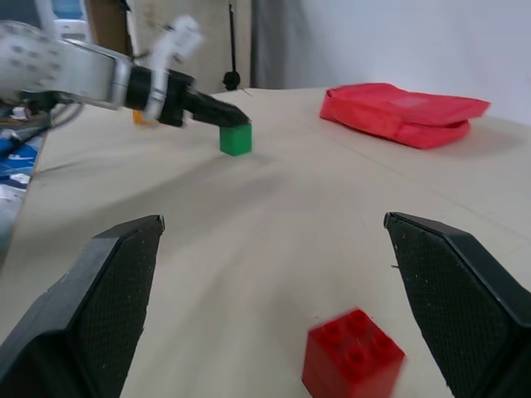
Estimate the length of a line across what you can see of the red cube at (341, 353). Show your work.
Physical span ≈ 4.3 cm
Endpoints: (304, 353), (404, 353)
Apparent span = 404 - 304 = 100 px
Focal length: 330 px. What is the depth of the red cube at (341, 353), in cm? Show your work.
Depth = focal length * physical span / apparent span = 330 * 4.3 / 100 = 14.2 cm
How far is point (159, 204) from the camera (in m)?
0.311
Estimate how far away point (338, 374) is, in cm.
13.2
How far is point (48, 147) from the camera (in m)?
0.437
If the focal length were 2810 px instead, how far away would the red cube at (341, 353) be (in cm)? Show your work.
Depth = focal length * physical span / apparent span = 2810 * 4.3 / 100 = 120.8 cm
